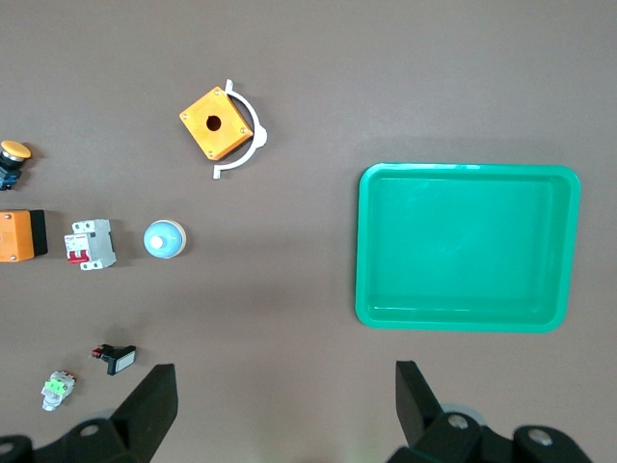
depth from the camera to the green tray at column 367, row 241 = 58.1 centimeters
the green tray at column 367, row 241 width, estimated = 33.2 centimeters
